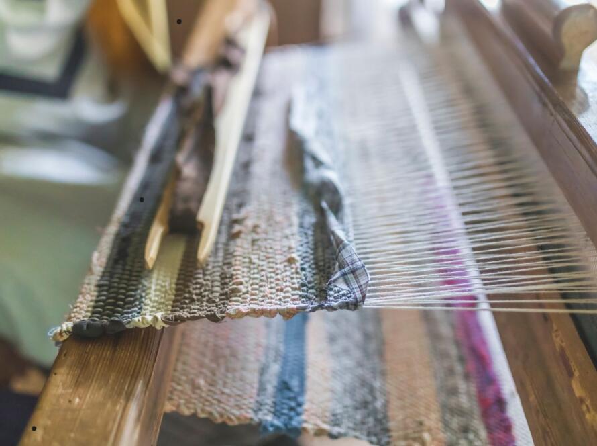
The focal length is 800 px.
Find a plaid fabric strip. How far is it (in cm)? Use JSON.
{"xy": [326, 182], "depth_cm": 81.2}
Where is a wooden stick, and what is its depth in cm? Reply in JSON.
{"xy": [231, 132], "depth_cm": 87.5}
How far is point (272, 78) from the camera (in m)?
1.053
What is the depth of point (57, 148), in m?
0.985
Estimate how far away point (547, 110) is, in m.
0.779
